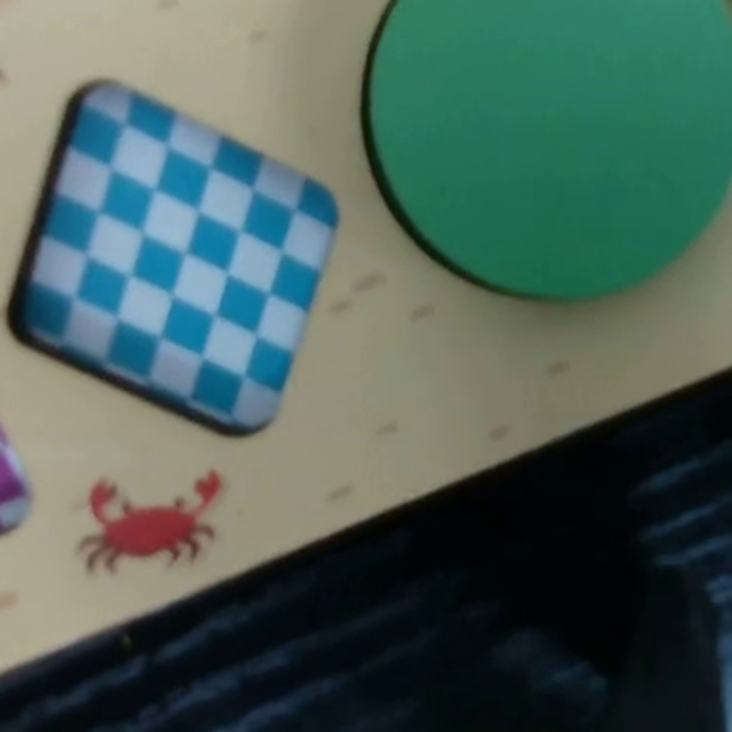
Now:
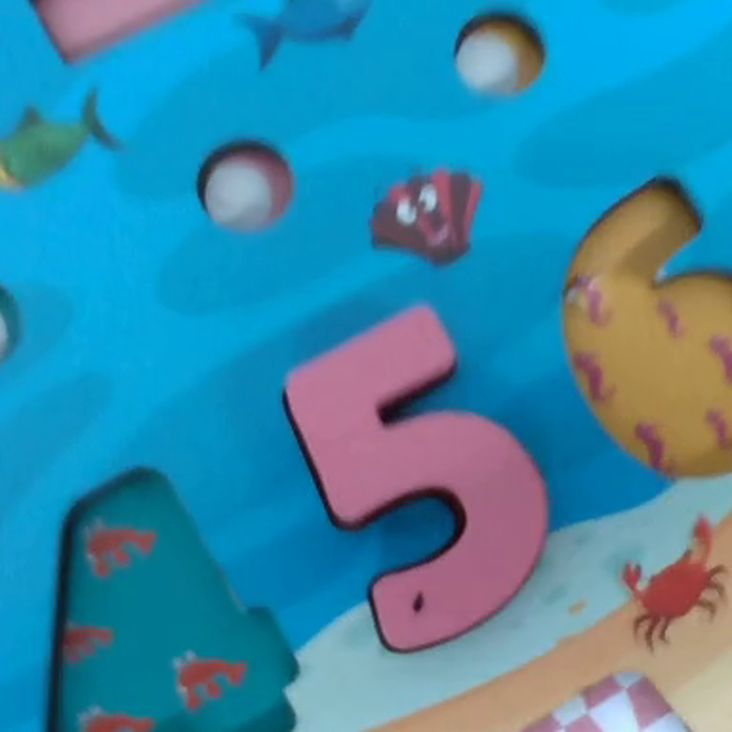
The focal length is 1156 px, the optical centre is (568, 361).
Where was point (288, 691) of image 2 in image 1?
out of view
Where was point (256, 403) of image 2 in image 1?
out of view
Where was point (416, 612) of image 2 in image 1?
out of view
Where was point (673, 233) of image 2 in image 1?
out of view
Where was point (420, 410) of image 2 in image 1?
out of view
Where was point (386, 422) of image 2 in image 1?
out of view
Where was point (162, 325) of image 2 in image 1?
out of view
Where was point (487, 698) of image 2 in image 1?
out of view
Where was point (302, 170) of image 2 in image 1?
out of view
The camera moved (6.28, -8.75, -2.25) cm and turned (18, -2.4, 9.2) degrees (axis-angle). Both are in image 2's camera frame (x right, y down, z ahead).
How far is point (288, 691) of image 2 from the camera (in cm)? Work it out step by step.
Same point in image 1: out of view, so can't triangulate
Depth: about 14.4 cm
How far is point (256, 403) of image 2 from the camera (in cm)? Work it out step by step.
Same point in image 1: out of view, so can't triangulate
Depth: about 14.9 cm
